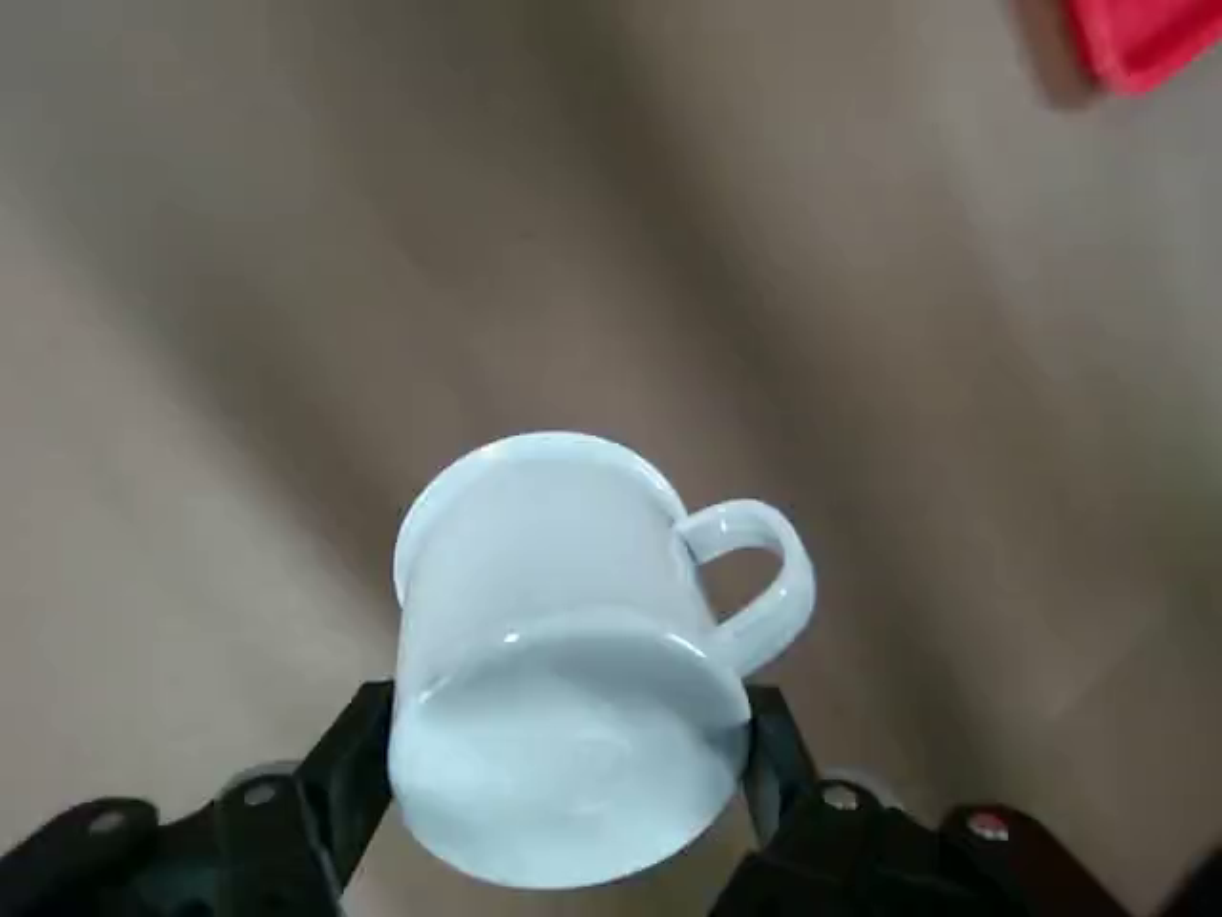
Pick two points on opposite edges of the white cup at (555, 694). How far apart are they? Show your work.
Real size ≈ 8.9 cm
Opposite edges: (480, 878), (650, 464)
Size in pixels = sqrt((650 - 480)^2 + (878 - 464)^2) = 448 px
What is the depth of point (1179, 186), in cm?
56.9
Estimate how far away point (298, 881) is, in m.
0.078
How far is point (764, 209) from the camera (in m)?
0.457
